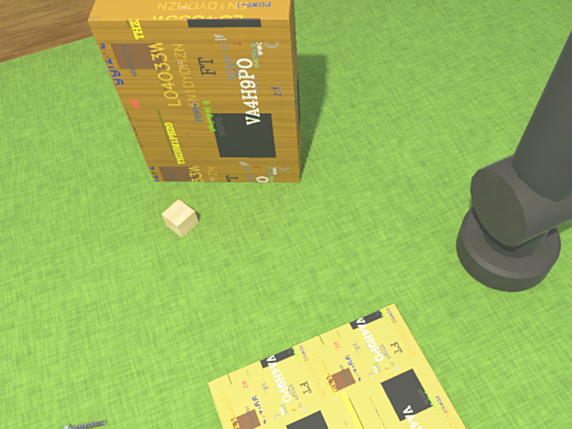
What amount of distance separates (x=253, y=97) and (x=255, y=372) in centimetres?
24.5

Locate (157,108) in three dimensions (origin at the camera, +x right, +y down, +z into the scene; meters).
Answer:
(-0.122, -0.100, 0.537)

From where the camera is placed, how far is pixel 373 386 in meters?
0.480

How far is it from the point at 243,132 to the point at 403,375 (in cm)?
27.2

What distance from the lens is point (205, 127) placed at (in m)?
0.555

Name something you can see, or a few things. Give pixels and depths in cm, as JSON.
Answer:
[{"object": "bolt", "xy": [86, 425], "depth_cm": 48.4}, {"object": "cube", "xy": [180, 218], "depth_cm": 57.5}, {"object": "box", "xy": [207, 85], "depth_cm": 50.9}]

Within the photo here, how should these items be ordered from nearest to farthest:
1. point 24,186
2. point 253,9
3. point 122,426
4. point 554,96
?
1. point 554,96
2. point 253,9
3. point 122,426
4. point 24,186

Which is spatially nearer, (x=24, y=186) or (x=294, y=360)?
(x=294, y=360)

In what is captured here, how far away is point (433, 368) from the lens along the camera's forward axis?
0.498 m

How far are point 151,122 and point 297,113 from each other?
0.468 feet

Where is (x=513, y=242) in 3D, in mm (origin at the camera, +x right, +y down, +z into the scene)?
(188, 23, 463)

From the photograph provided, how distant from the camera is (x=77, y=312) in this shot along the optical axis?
550 mm

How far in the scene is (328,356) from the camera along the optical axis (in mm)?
497

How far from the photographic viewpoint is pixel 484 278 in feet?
1.731

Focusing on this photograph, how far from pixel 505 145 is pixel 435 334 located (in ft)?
0.812

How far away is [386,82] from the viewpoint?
2.299 ft

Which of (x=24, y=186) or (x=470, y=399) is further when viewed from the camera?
(x=24, y=186)

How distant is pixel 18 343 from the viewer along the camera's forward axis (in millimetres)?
536
